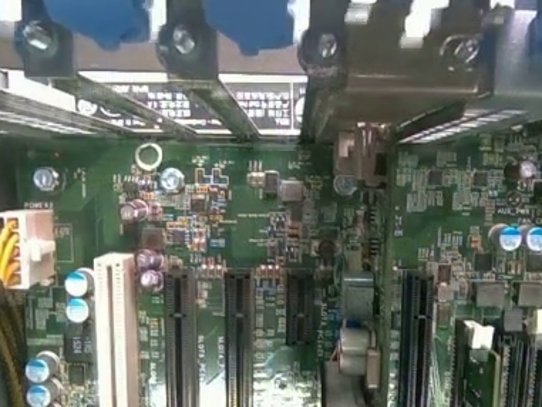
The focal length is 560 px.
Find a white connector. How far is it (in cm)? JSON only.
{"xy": [114, 269], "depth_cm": 17.9}
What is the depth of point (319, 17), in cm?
7.9
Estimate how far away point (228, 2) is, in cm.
6.8
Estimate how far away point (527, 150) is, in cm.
19.2
